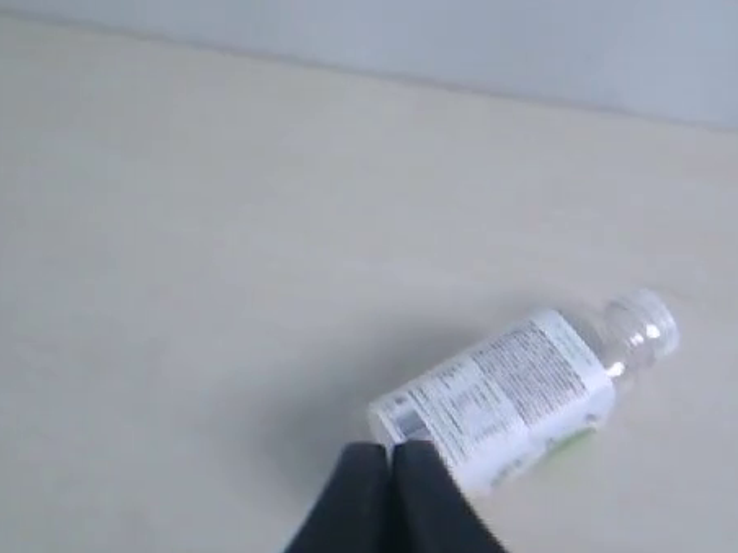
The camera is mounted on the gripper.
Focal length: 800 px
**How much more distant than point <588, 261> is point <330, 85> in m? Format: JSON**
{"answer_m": 0.112}

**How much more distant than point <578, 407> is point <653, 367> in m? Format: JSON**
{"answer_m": 0.064}

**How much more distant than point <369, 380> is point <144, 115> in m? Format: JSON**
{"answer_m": 0.144}

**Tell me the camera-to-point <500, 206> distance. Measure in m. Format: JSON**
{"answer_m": 0.545}

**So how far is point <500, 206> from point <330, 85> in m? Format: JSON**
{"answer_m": 0.175}

